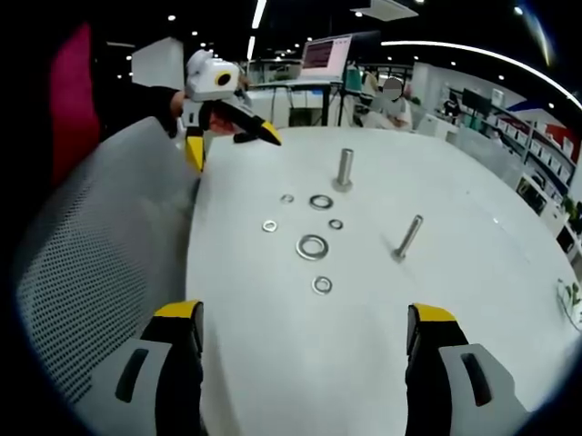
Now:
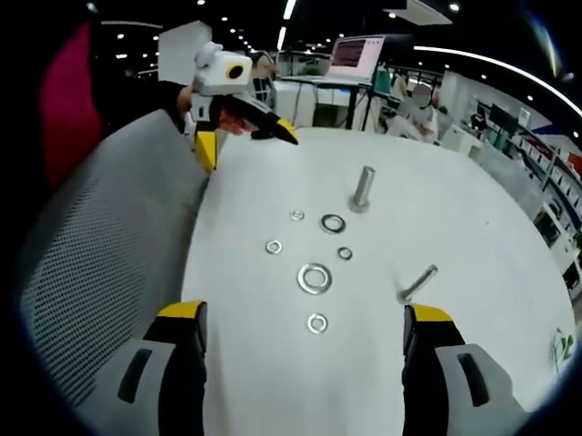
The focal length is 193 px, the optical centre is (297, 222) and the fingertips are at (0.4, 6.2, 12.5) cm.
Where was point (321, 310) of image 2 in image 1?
[322, 273]
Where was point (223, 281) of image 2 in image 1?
[225, 261]
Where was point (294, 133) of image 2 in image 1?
[276, 134]
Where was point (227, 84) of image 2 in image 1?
[216, 91]
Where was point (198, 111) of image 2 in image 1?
[189, 117]
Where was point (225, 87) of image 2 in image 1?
[214, 93]
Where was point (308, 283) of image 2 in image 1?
[306, 251]
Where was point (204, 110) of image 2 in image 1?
[194, 116]
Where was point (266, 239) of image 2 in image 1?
[262, 220]
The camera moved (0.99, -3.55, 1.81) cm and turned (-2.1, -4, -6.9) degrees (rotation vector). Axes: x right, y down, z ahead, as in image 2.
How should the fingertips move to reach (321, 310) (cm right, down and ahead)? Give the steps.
In image 1: (322, 273)
Lens distortion: too large to triangulate
Depth by eye ~ 16.9 cm
Right of the camera ~ 2.2 cm
Down from the camera ~ 8.4 cm
From the fingertips = (right, down, depth) - fingertips = (2.2, 8.4, 16.9) - (0.4, 6.2, 12.5) = (1.8, 2.2, 4.4) cm
Would the fingertips close on that exact spot? no
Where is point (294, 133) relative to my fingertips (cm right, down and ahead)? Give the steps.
In image 1: (276, 134)
Lens distortion: too large to triangulate
Depth by eye ~ 27.3 cm
Right of the camera ~ -0.6 cm
Down from the camera ~ -13.5 cm
From the fingertips = (right, down, depth) - fingertips = (-0.6, -13.5, 27.3) - (0.4, 6.2, 12.5) = (-1.0, -19.7, 14.8) cm
Would the fingertips close on that exact spot? no
